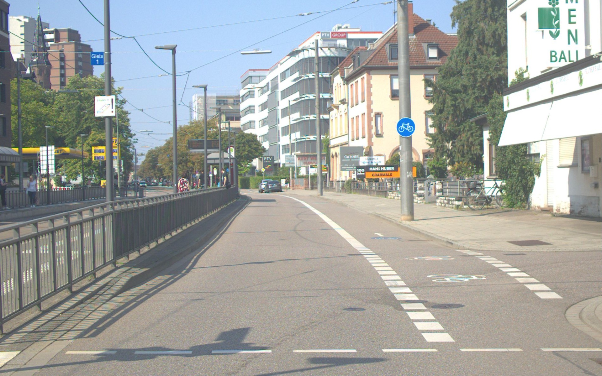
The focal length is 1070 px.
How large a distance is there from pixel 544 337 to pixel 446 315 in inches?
62.1

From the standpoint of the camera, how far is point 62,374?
817 centimetres

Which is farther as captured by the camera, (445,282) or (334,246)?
(334,246)

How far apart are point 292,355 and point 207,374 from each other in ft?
3.61

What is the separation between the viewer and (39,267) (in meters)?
10.9

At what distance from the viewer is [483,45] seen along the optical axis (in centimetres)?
5843

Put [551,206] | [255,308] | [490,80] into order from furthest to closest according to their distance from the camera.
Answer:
[490,80], [551,206], [255,308]

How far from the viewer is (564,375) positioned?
819cm

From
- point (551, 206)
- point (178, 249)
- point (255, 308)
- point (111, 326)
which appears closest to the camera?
point (111, 326)

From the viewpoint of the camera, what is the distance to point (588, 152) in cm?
3042

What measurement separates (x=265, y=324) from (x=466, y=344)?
87.5 inches

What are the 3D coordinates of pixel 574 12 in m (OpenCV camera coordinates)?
(7.37, -4.57, 28.77)

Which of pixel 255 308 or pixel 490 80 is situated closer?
pixel 255 308

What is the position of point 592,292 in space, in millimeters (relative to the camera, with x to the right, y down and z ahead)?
(3599, 1320, 13174)

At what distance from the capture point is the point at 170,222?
21.8 metres

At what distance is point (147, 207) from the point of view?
18.3m

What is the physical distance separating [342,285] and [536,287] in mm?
2527

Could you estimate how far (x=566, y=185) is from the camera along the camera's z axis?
108 feet

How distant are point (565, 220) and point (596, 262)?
12624 mm

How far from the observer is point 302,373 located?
325 inches

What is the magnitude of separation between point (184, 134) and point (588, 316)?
55.6ft

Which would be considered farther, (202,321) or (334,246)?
(334,246)

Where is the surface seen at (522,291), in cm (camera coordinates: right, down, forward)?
(279, 133, 1340)
